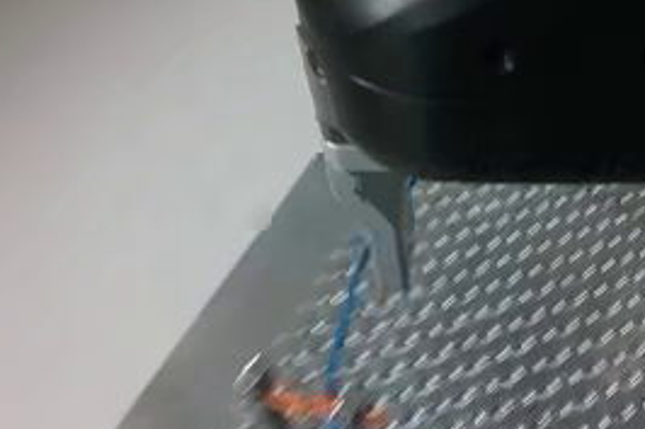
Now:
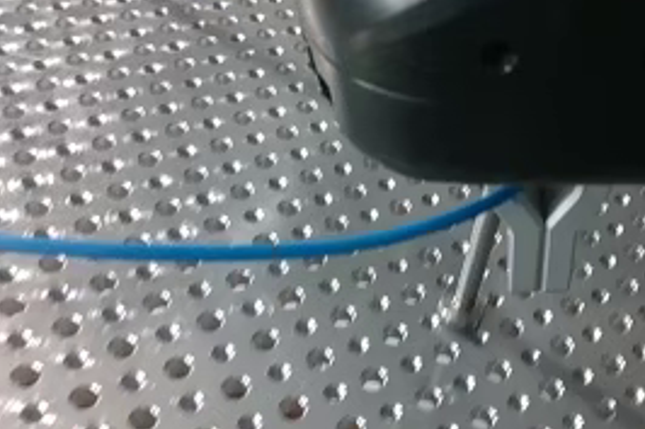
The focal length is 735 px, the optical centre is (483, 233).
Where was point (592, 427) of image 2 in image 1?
out of view
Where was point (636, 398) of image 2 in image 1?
out of view
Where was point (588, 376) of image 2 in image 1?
out of view
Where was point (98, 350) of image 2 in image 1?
out of view
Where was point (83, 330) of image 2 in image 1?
out of view
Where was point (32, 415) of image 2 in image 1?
out of view
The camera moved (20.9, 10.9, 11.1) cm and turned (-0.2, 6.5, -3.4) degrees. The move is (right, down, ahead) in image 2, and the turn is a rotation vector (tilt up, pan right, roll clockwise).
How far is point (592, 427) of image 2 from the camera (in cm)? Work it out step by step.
Match in image 1: out of view, so can't triangulate
Depth: about 25.8 cm
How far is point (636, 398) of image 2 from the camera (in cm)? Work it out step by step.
Match in image 1: out of view, so can't triangulate
Depth: about 27.2 cm
